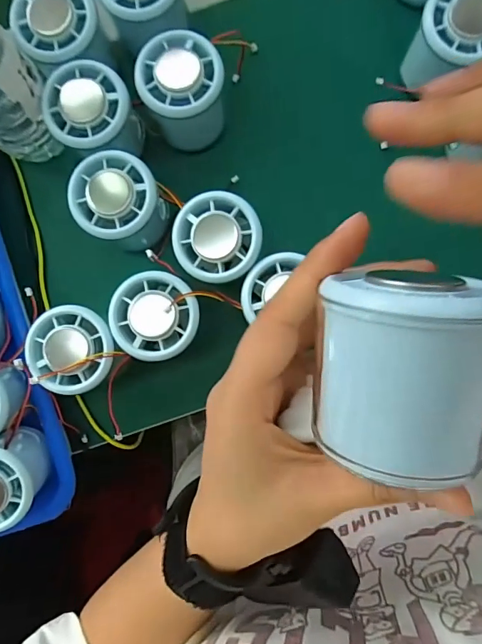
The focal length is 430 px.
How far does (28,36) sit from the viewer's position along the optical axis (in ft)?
0.928

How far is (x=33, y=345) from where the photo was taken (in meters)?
0.276

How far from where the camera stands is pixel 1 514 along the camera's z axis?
0.277 m

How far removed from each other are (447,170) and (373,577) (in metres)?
0.260

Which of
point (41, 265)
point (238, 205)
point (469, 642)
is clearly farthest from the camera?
point (41, 265)

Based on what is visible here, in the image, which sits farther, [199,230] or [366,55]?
[366,55]

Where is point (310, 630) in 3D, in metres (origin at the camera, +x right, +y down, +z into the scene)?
(0.036, 0.159, 0.220)

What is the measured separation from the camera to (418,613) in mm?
226

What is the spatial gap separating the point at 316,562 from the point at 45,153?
0.341 meters

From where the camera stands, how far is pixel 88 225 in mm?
277

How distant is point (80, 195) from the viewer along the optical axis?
0.915 feet

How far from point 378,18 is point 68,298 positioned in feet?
1.080

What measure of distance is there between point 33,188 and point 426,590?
38.6 cm

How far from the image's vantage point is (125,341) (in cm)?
27.4

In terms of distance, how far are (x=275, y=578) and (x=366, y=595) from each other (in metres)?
0.083

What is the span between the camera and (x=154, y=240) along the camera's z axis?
0.325m

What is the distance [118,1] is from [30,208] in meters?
0.159

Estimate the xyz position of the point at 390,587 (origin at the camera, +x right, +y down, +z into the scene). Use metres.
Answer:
(0.089, 0.157, 0.253)

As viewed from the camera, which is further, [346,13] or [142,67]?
[346,13]

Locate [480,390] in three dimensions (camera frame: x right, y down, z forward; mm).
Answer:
(69, 20, 123)

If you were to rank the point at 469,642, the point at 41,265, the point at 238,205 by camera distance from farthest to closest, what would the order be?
the point at 41,265 > the point at 238,205 > the point at 469,642

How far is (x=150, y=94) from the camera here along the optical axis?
278 millimetres

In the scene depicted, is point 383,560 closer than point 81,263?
Yes
